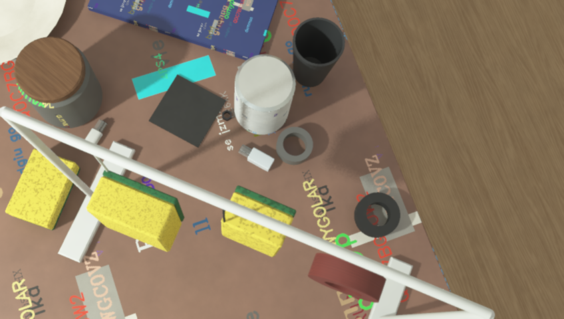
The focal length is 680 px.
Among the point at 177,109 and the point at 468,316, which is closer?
the point at 468,316

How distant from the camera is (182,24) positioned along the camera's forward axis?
0.944m

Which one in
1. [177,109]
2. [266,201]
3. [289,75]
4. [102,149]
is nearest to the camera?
[102,149]

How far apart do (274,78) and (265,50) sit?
0.137 metres

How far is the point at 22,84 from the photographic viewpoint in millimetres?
804

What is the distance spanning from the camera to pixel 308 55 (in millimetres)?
951

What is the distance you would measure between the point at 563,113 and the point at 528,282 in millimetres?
483

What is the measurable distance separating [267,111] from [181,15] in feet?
0.730

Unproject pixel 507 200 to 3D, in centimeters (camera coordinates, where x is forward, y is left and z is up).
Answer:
(182.2, -60.1, -10.9)

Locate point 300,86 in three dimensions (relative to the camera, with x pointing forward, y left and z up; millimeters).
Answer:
(949, -25, 102)

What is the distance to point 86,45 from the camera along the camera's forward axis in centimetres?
94.0

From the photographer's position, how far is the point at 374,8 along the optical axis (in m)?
1.927

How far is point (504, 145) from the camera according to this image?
1.858m

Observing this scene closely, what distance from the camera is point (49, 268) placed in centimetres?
86.5

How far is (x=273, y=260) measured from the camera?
2.916ft

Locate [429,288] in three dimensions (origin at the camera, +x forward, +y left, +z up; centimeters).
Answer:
(50.6, -10.9, -9.6)

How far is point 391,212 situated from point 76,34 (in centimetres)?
49.2

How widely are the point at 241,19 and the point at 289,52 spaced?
0.268 ft

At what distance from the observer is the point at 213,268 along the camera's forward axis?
0.881 m

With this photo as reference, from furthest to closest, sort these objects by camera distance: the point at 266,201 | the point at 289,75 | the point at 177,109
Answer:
the point at 177,109 > the point at 289,75 > the point at 266,201

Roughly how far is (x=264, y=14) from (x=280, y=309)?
404 mm

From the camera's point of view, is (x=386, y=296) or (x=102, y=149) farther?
(x=386, y=296)

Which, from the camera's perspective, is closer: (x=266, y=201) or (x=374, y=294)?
(x=374, y=294)
